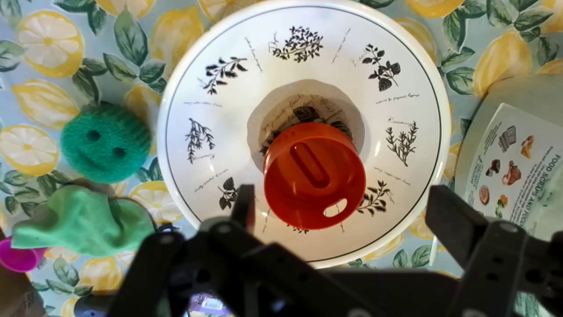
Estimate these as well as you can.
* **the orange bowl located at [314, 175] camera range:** 43.0 centimeters
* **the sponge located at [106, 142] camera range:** 39.3 centimeters
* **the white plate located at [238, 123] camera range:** 41.1 centimeters
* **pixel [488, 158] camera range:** 36.5 centimeters
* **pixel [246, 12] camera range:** 30.8 centimeters
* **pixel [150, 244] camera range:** 10.5 centimeters
